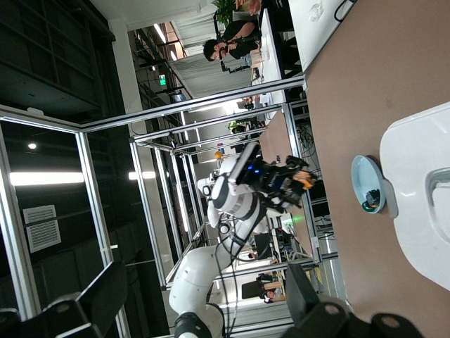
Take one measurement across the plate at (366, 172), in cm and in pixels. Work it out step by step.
Physical size ≈ 17.7 cm
Edges: (364, 156), (372, 212)
Apparent size = √((372 − 364)² + (212 − 156)²) = 57 px
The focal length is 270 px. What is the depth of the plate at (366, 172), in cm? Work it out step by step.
Distance = focal length × physical size / apparent size = 270 × 17.7 / 57 = 83.8 cm
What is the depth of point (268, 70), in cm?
237.2
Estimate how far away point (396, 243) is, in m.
0.762
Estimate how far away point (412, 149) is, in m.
0.367
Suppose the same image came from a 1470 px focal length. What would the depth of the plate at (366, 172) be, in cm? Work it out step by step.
Distance = focal length × physical size / apparent size = 1470 × 17.7 / 57 = 456.5 cm
